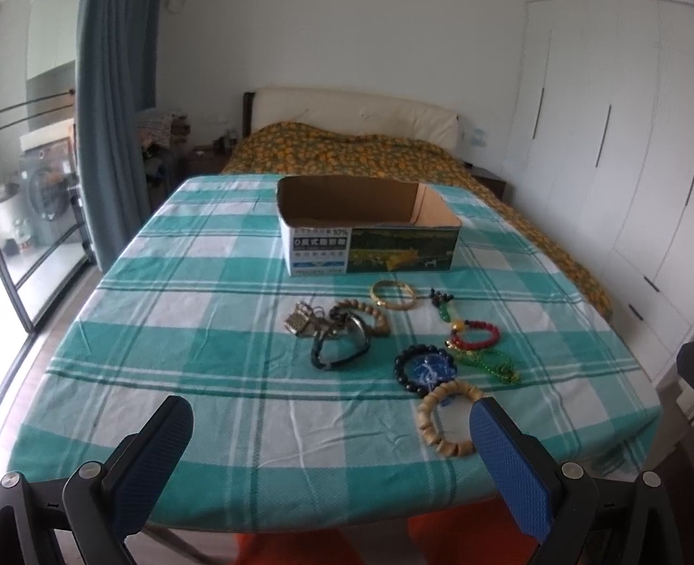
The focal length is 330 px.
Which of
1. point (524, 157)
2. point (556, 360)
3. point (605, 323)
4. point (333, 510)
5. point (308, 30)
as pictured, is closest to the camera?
point (333, 510)

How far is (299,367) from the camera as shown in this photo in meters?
0.347

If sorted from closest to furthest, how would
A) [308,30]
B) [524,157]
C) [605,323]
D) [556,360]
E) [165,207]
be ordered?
[556,360] < [605,323] < [165,207] < [308,30] < [524,157]

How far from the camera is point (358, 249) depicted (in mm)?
488

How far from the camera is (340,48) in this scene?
2.178 metres

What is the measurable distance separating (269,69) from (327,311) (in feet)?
8.386

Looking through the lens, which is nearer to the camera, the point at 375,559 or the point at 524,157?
the point at 375,559

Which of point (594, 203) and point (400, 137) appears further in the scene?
point (400, 137)

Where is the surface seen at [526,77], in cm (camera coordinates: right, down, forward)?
(168.1, -192.7, 230.0)

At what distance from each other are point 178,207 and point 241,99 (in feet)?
7.025

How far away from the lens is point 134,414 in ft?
0.848

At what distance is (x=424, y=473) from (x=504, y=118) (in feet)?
10.786

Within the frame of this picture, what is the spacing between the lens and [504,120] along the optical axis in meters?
2.638

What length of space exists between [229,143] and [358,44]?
1.359m

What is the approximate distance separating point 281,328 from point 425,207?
0.415m

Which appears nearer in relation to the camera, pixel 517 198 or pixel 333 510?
pixel 333 510

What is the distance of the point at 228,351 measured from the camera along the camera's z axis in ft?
1.158

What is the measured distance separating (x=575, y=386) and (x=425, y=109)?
259.5cm

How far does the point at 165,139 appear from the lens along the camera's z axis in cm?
200.9

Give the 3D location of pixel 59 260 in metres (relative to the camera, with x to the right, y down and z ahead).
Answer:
(-1.803, -0.181, 1.491)

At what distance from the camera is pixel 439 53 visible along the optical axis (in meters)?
2.255

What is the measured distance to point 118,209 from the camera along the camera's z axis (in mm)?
1575

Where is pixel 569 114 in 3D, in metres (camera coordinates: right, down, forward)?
(1.743, -1.336, 1.903)
